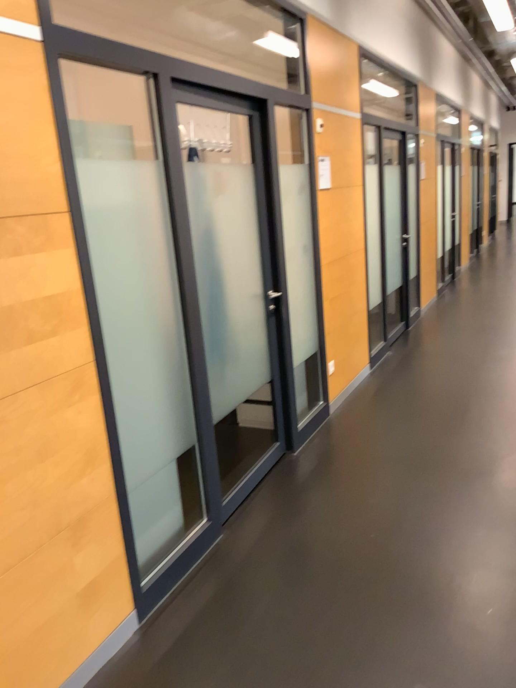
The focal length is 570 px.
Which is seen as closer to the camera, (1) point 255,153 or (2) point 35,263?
(2) point 35,263

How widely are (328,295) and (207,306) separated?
174 cm

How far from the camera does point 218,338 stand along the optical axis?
2.86 meters

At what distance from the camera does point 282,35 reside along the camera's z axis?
413cm

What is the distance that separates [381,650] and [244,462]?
1601 millimetres

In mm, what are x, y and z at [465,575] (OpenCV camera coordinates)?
(844, 968, 2316)

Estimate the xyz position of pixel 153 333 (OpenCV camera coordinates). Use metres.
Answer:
(-0.43, -0.01, 2.39)

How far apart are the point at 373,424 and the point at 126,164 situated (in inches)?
97.8

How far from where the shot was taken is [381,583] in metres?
2.32

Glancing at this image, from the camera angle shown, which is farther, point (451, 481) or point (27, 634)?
point (451, 481)

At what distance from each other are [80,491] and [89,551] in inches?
8.7

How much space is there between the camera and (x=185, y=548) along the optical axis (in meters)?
2.57

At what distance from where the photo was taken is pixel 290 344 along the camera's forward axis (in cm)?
354

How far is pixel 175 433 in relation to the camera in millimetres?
2549

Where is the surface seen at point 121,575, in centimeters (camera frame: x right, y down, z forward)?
(-51, 90, 216)

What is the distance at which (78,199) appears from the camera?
6.39ft

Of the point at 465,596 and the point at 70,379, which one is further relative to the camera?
the point at 465,596

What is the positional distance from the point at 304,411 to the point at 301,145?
1.73m

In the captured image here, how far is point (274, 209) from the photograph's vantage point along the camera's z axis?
329cm

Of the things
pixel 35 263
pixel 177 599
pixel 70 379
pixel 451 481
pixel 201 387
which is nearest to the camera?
pixel 35 263

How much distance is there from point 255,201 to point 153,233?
37.9 inches

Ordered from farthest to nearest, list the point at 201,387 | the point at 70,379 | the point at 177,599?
1. the point at 201,387
2. the point at 177,599
3. the point at 70,379

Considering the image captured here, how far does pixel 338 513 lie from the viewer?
2.85 meters
